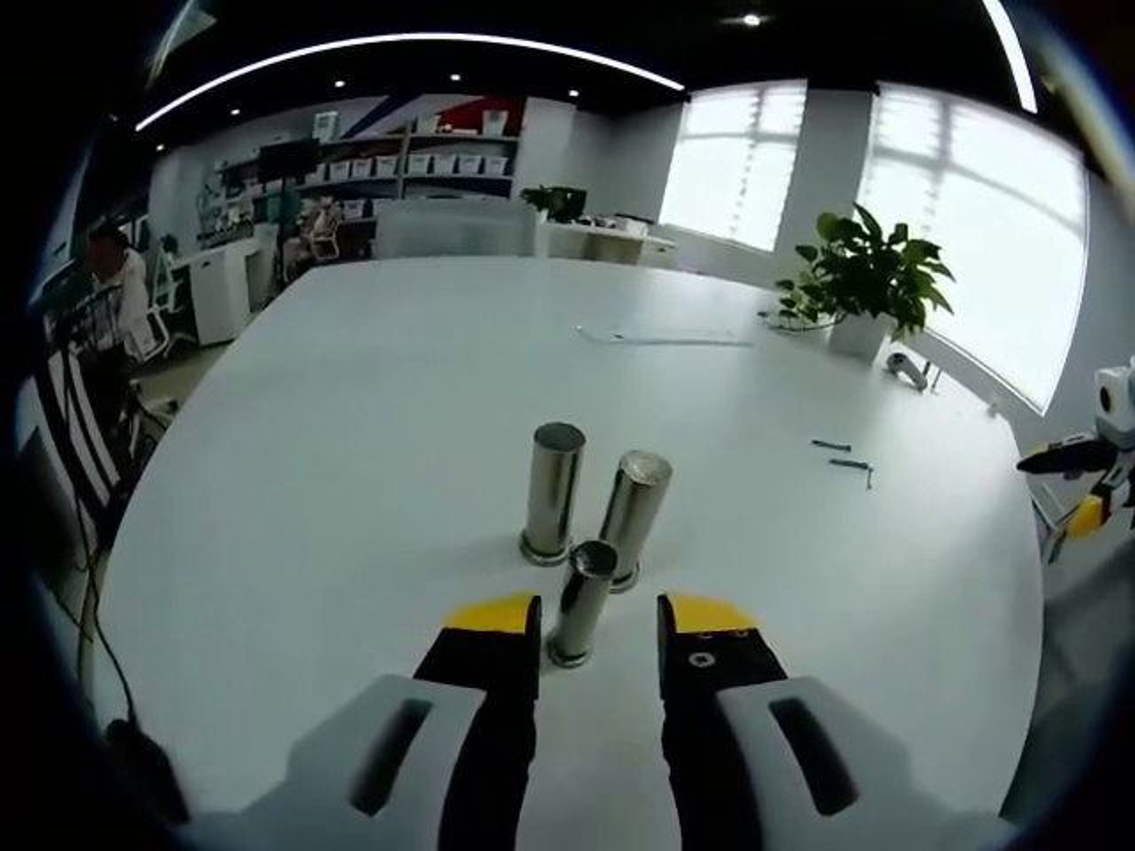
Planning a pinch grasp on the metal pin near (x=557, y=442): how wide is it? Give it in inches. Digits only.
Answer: 0.7
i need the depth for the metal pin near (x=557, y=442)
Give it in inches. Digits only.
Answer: 5.4
